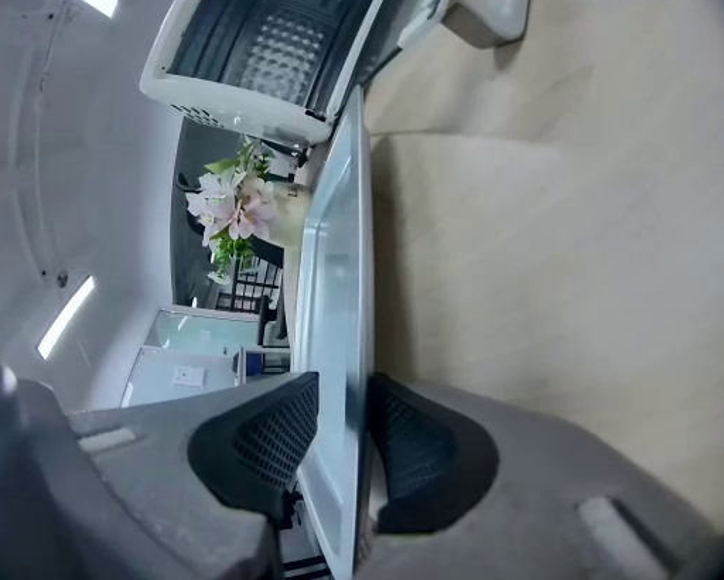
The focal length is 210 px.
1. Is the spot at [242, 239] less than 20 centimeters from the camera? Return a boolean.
False
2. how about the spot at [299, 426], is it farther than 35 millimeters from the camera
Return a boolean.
True
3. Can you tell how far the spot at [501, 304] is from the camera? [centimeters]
Roughly 7.7 centimeters.
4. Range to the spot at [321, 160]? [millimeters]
Roughly 314 millimeters.
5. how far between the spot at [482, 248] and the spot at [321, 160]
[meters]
Roughly 0.326 meters.
